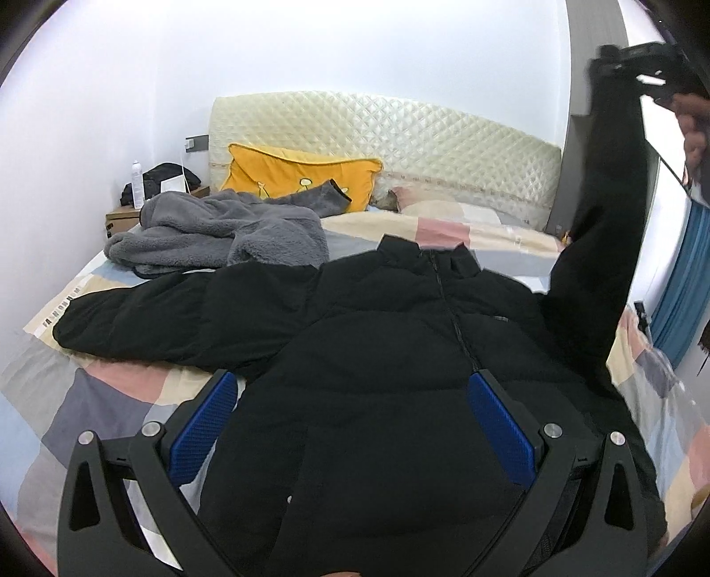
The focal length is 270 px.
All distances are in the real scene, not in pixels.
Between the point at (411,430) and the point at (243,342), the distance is two hundred twenty-five millimetres.
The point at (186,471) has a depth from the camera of sixty-two millimetres.
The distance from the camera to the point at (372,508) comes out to one hundred fifty-eight millimetres.
